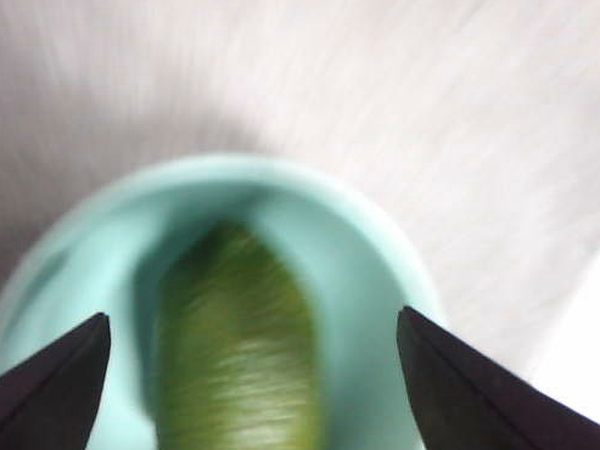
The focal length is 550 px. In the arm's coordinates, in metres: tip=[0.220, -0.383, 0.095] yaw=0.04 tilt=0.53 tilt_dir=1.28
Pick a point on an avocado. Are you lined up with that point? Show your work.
Avocado: pixel (237, 373)
Where the gripper would land: (240, 315)
Error right in the image ≈ -0.002 m
Error up in the image ≈ -0.015 m
Image right, in the arm's axes = (cos(yaw), sin(yaw)) = (cos(0.04), sin(0.04)) = (0.999, 0.040)
Image up, in the arm's axes = (-sin(yaw), cos(yaw)) = (-0.040, 0.999)
Move = error right * image right + error up * image up = -0.002 * (0.999, 0.040) + (-0.015) * (-0.040, 0.999) = (-0.001, -0.015) m
Target = tip + move = (0.220, -0.383) + (-0.001, -0.015) = (0.219, -0.398) m
Length of the move = sqrt((-0.001)^2 + (-0.015)^2) = 0.015 m
Lined up (within 0.02 m)? 0.015 < 0.02, so yes
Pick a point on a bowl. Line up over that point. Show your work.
Bowl: pixel (223, 167)
Where the gripper would land: (240, 315)
Error right in the image ≈ -0.006 m
Error up in the image ≈ 0.040 m
Image right, in the arm's axes = (cos(yaw), sin(yaw)) = (cos(0.04), sin(0.04)) = (0.999, 0.040)
Image up, in the arm's axes = (-sin(yaw), cos(yaw)) = (-0.040, 0.999)
Move = error right * image right + error up * image up = -0.006 * (0.999, 0.040) + 0.040 * (-0.040, 0.999) = (-0.008, 0.040) m
Target = tip + move = (0.220, -0.383) + (-0.008, 0.040) = (0.212, -0.343) m
Length of the move = sqrt((-0.008)^2 + 0.040^2) = 0.041 m
Lined up before the move (within 0.02 m)? 0.041 >= 0.02, so no
